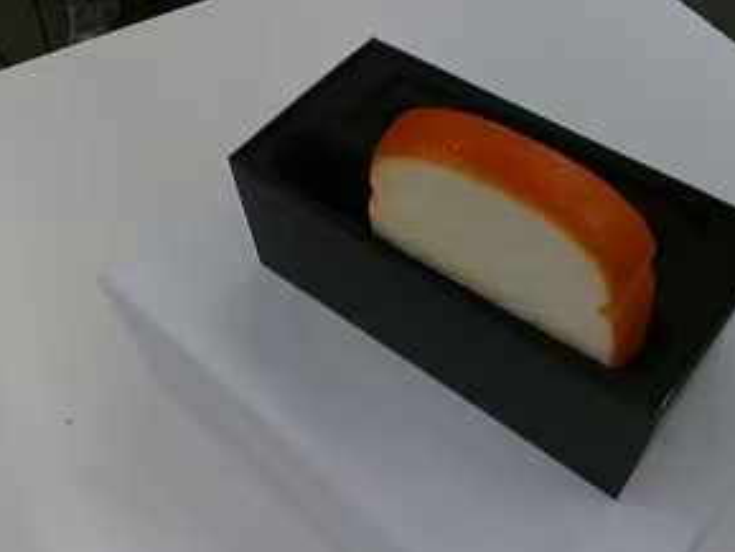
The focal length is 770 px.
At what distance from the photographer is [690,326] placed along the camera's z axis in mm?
262

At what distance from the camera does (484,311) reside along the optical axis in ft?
0.889

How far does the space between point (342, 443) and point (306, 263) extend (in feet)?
0.260

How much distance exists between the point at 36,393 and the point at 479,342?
29.9 centimetres

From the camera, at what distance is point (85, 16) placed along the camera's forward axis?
1594mm

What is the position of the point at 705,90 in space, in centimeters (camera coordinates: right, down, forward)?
(24.9, -13.7, 56.9)

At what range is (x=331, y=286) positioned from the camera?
1.106 feet

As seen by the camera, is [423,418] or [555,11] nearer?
[423,418]

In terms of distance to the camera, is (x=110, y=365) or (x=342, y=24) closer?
(x=110, y=365)

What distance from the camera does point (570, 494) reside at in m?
0.302

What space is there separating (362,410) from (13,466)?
22.7 centimetres

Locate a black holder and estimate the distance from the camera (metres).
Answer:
(456, 347), 0.300 metres

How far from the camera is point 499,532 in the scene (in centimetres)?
29.5

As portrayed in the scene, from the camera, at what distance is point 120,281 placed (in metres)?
0.371

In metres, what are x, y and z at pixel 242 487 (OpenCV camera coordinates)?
(-0.067, 0.114, 0.417)

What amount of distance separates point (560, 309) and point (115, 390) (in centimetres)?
30.3

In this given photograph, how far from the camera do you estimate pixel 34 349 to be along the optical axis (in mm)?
480

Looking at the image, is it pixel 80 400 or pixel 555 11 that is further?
pixel 555 11
